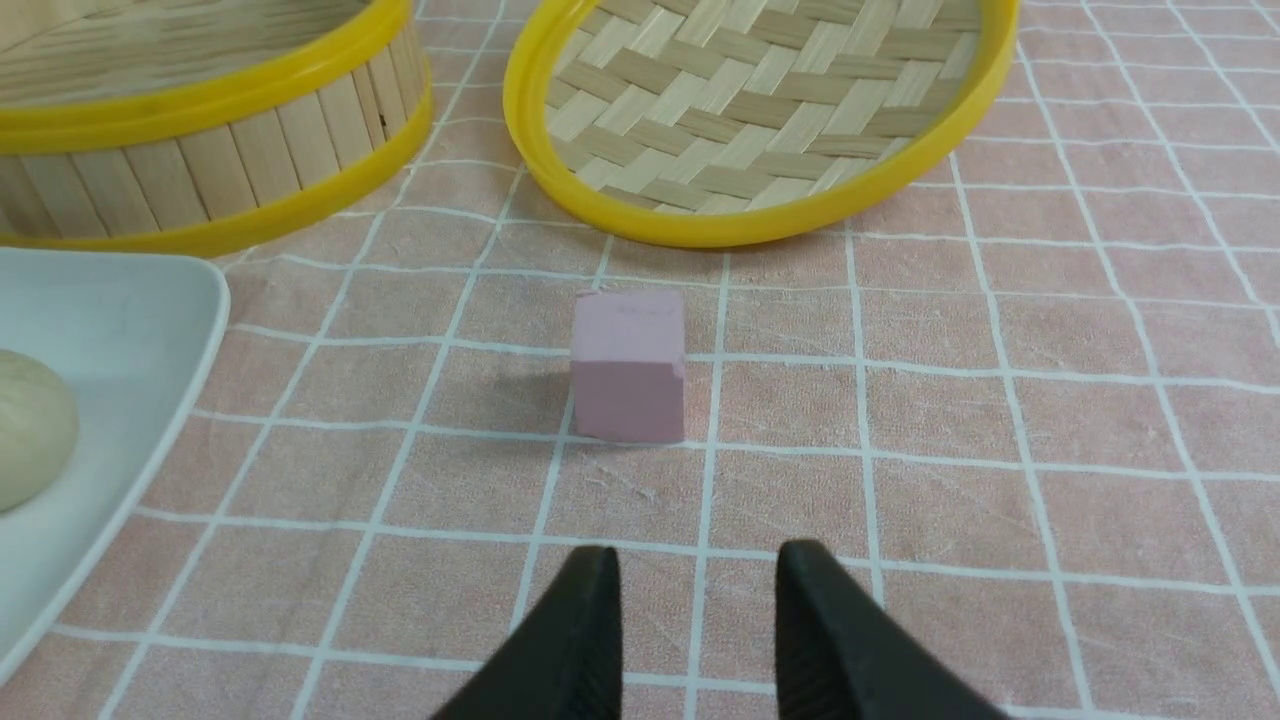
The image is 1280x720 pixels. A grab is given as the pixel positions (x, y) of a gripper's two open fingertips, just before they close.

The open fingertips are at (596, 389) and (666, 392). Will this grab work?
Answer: No

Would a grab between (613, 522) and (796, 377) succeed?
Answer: No

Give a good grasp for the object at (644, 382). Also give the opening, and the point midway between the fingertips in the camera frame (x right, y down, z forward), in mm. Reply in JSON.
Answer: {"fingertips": [[545, 390], [717, 387]], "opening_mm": 56, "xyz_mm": [-9, 4, 294]}

